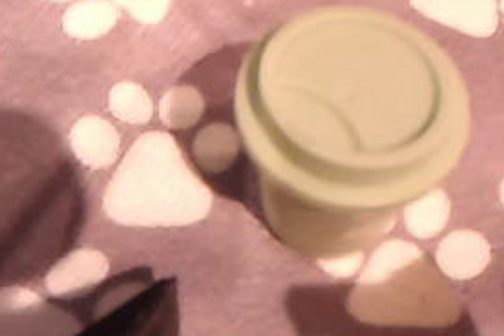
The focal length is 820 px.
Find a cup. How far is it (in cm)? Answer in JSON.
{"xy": [351, 103], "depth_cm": 12.2}
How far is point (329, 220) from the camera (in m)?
0.129
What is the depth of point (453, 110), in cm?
12.5
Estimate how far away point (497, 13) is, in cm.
18.5
